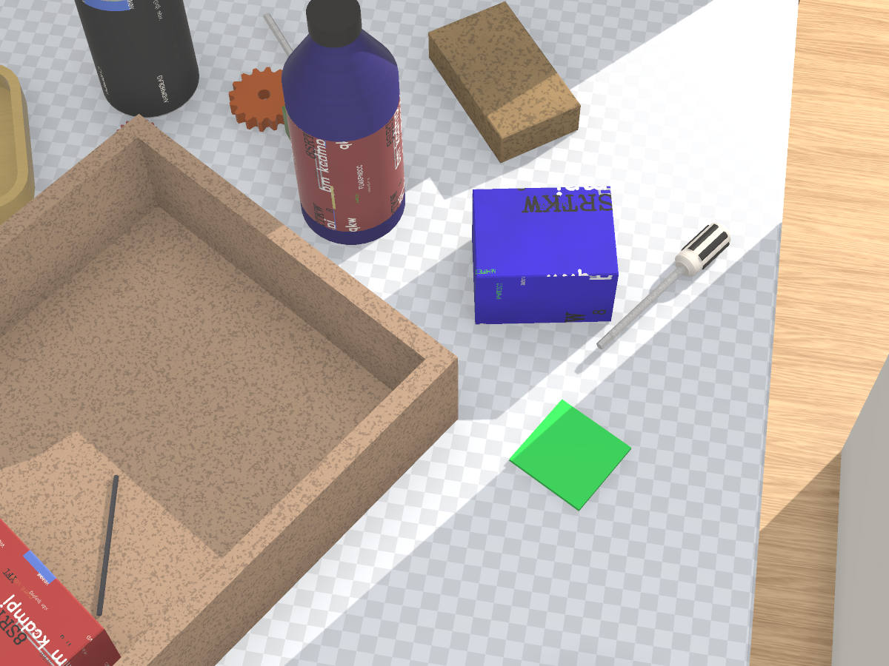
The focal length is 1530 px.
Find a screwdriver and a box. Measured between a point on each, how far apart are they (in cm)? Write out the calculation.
Screwdriver: pixel (685, 266), depth ~ 94.7 cm
Box: pixel (504, 81), depth ~ 100.6 cm
Offset in the image plane ~ 16.6 cm
Depth offset = 100.6 - 94.7 = 5.9 cm
Distance = sqrt(offset in the image plane**2 + depth offset**2) = sqrt(16.6**2 + 5.9**2) = 17.6 cm
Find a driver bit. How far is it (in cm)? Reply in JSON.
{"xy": [107, 545], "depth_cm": 86.6}
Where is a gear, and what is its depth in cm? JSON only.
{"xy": [258, 99], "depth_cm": 102.2}
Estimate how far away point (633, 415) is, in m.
0.911
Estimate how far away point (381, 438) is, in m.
0.828
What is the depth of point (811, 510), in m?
1.773
